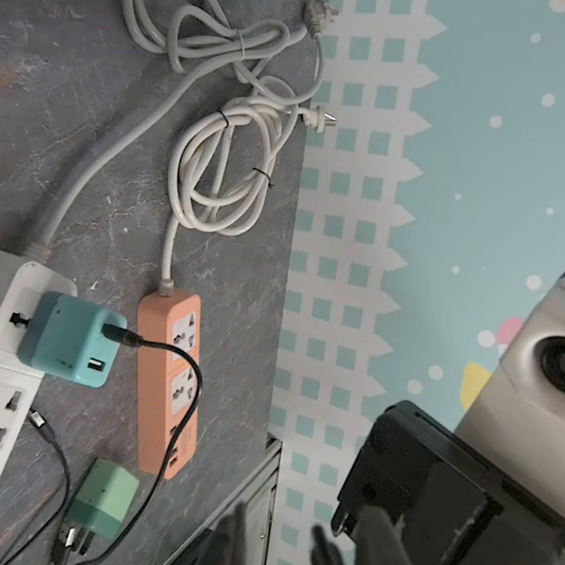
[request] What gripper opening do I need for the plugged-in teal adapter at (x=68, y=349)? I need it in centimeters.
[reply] Best guess: 5.2 centimeters.
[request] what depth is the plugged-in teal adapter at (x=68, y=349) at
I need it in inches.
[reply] That's 10.6 inches.
